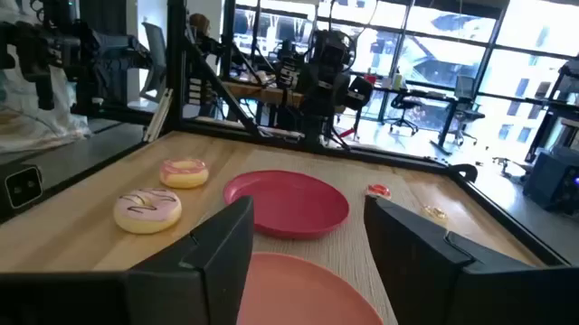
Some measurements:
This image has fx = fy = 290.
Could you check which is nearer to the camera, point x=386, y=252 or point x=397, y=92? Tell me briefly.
Going with point x=386, y=252.
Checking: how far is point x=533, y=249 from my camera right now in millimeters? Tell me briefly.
Somewhere near 465 mm.
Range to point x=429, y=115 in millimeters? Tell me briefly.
Around 4239 mm.
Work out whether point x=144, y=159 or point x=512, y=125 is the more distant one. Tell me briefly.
point x=512, y=125
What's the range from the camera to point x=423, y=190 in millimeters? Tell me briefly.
636 mm or so.
